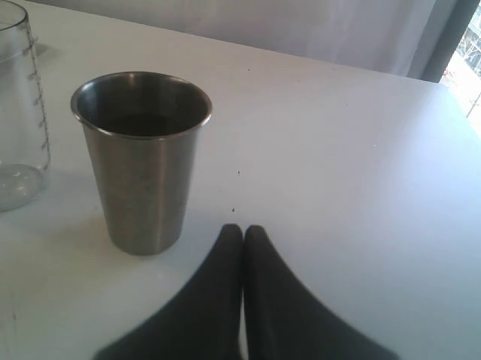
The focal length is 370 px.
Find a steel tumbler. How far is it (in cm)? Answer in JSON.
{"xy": [143, 157], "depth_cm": 22.2}
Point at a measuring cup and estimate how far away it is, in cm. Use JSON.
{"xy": [19, 112], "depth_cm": 27.9}
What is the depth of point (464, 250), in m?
0.35
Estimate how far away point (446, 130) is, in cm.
54.4
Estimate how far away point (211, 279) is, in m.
0.08
